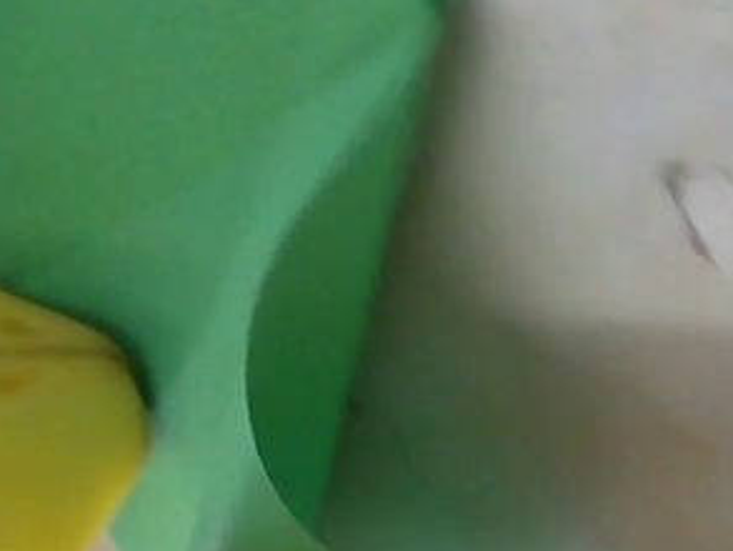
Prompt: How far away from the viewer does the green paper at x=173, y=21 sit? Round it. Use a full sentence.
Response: The camera is separated from the green paper at x=173, y=21 by 10 centimetres.

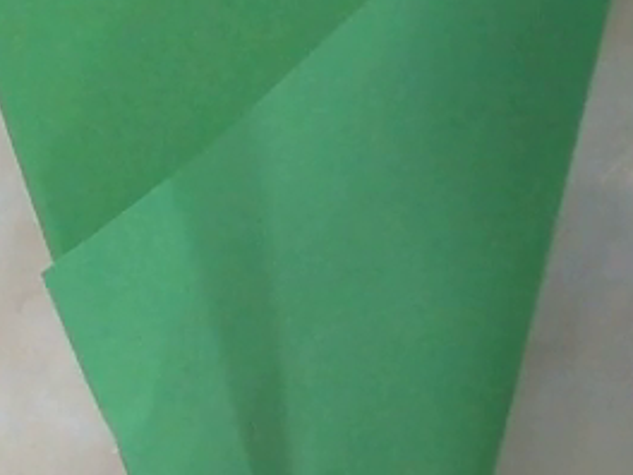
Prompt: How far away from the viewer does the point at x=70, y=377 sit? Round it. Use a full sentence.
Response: The camera is separated from the point at x=70, y=377 by 13 centimetres.

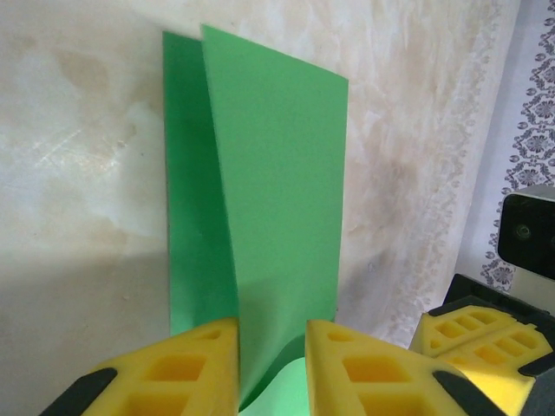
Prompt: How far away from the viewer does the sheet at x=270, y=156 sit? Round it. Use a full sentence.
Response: The camera is separated from the sheet at x=270, y=156 by 10 centimetres.

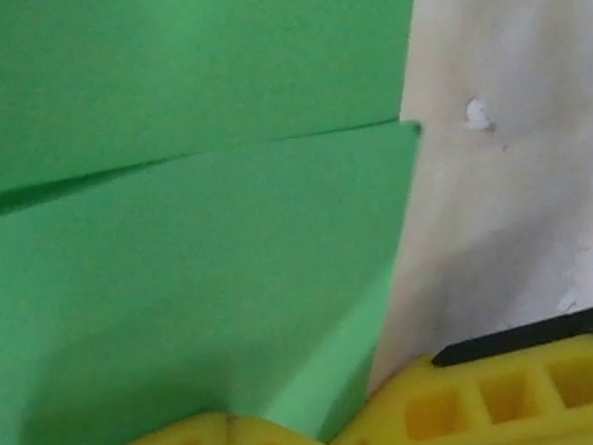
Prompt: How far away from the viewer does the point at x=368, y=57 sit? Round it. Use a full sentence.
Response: The camera is separated from the point at x=368, y=57 by 9 centimetres.

